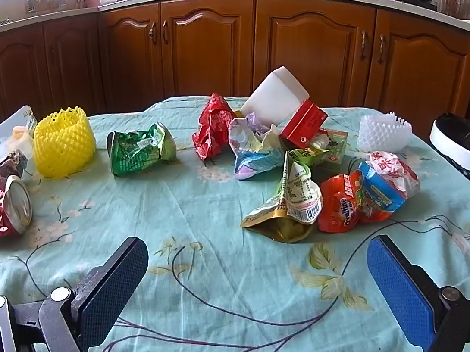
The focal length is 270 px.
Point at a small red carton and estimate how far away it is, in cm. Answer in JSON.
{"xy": [303, 126], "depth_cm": 27.9}
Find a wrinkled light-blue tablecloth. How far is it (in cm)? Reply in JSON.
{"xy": [200, 309], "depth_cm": 15.5}
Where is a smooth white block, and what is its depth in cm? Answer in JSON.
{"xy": [275, 98], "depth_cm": 29.4}
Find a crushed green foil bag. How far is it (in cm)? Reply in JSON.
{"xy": [139, 152], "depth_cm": 28.2}
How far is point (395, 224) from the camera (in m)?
0.230
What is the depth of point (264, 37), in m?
0.950
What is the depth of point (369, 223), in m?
0.232
